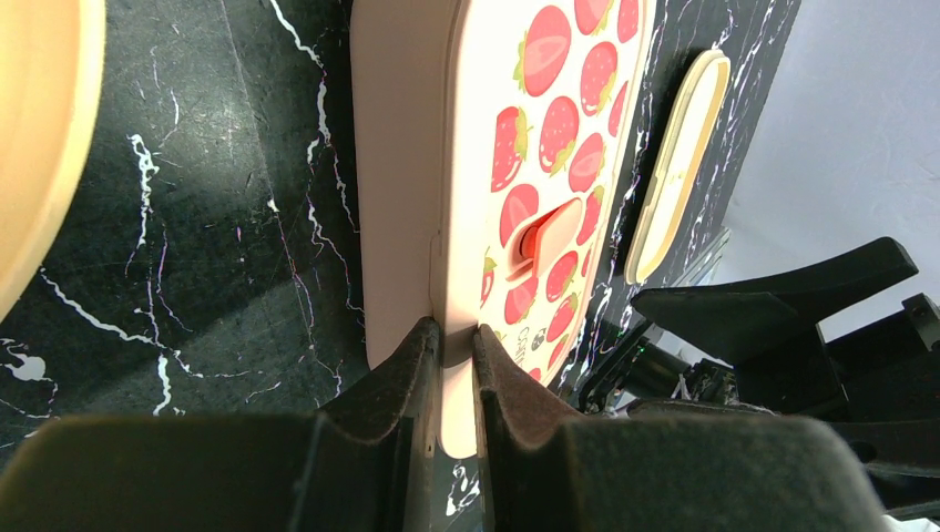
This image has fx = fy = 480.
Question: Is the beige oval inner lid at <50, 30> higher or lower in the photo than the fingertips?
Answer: higher

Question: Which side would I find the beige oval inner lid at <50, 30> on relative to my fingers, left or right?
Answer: left

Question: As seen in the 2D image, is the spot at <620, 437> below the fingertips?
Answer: yes

